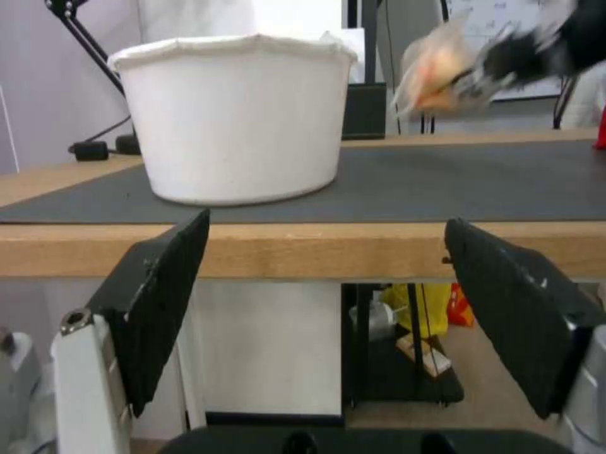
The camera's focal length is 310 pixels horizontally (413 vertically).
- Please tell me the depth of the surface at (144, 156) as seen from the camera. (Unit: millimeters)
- 271 mm
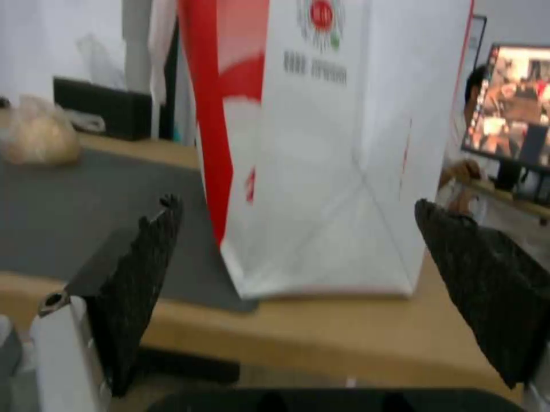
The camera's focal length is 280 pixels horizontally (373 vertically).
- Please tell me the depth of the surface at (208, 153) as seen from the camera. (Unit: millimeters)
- 250 mm
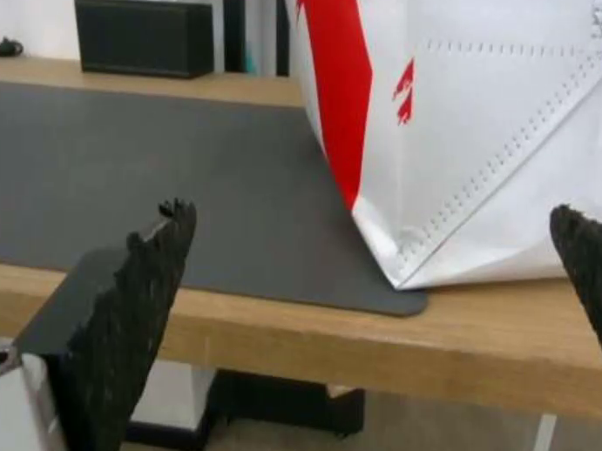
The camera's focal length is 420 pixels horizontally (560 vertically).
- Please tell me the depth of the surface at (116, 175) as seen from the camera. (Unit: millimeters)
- 372 mm
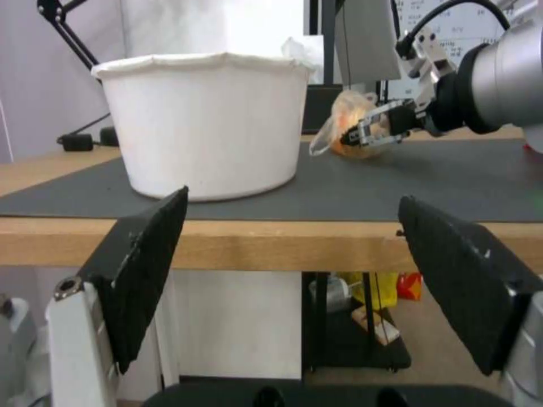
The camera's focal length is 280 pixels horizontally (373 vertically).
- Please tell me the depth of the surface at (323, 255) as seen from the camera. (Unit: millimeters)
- 209 mm
